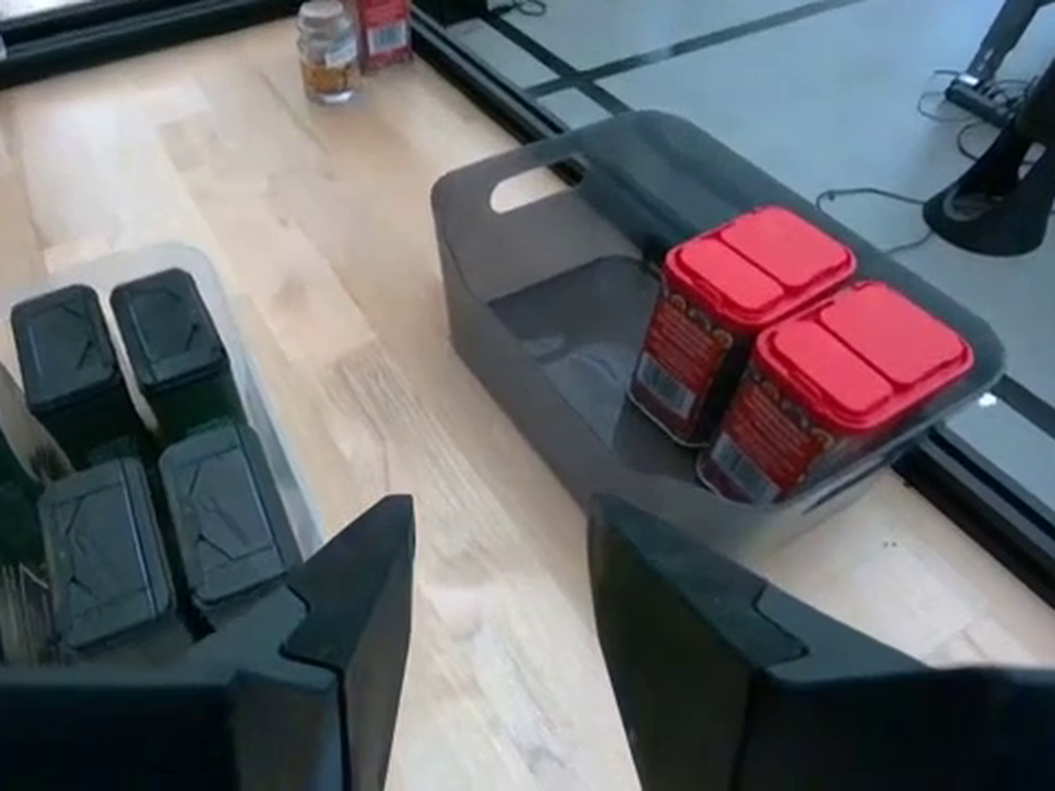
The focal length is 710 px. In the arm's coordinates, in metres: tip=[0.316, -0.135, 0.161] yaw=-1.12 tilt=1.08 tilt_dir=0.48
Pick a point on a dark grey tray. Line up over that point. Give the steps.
Dark grey tray: pixel (548, 262)
Where the gripper would land: (492, 784)
Gap right in the image ≈ 0.043 m
Gap up in the image ≈ 0.250 m
Image right, in the arm's axes = (cos(yaw), sin(yaw)) = (cos(-1.12), sin(-1.12)) = (0.436, -0.900)
Image up, in the arm's axes = (-sin(yaw), cos(yaw)) = (0.900, 0.436)
Move = gap right * image right + gap up * image up = 0.043 * (0.436, -0.900) + 0.250 * (0.900, 0.436) = (0.244, 0.070) m
New position = tip + move = (0.316, -0.135) + (0.244, 0.070) = (0.560, -0.065) m
Length of the move = sqrt(0.244^2 + 0.070^2) = 0.254 m
Lined up before moving (within 0.02 m)? 0.254 >= 0.02, so no
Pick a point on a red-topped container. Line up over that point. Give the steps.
Red-topped container: pixel (752, 271)
Where the gripper would land: (492, 784)
Gap right in the image ≈ 0.105 m
Gap up in the image ≈ 0.153 m
Image right, in the arm's axes = (cos(yaw), sin(yaw)) = (cos(-1.12), sin(-1.12)) = (0.436, -0.900)
Image up, in the arm's axes = (-sin(yaw), cos(yaw)) = (0.900, 0.436)
Move = gap right * image right + gap up * image up = 0.105 * (0.436, -0.900) + 0.153 * (0.900, 0.436) = (0.183, -0.028) m
New position = tip + move = (0.316, -0.135) + (0.183, -0.028) = (0.499, -0.163) m
Length of the move = sqrt(0.183^2 + (-0.028)^2) = 0.185 m
Lined up before moving (within 0.02 m)? 0.185 >= 0.02, so no
